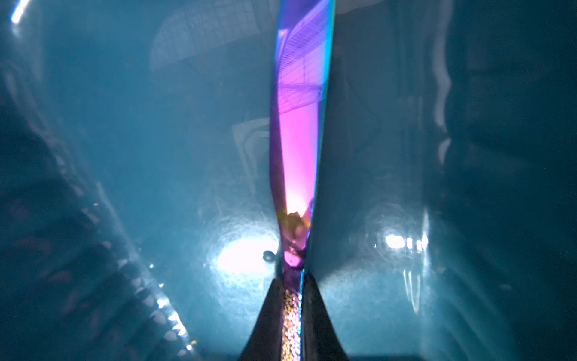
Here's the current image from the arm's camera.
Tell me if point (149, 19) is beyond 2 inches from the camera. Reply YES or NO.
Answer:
YES
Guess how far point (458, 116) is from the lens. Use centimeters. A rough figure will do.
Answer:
Depth: 6 centimeters.
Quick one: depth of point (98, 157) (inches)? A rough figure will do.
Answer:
Around 3 inches.
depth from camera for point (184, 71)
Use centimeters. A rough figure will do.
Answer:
It's roughly 7 centimeters from the lens.
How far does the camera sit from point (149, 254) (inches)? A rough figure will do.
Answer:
The depth is 4 inches.
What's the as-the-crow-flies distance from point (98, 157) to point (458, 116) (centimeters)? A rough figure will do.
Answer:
I'd say 13 centimeters.
